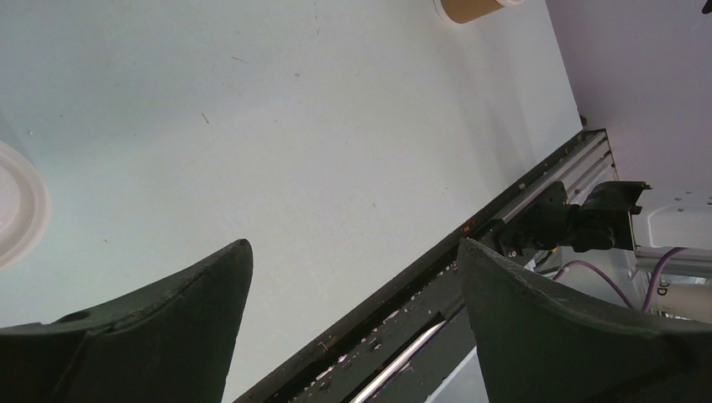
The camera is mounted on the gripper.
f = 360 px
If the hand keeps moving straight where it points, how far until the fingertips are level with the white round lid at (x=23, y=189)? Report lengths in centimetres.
About 7.2 centimetres.
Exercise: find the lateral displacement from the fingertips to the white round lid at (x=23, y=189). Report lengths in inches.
Estimate: 8.4 inches to the left.
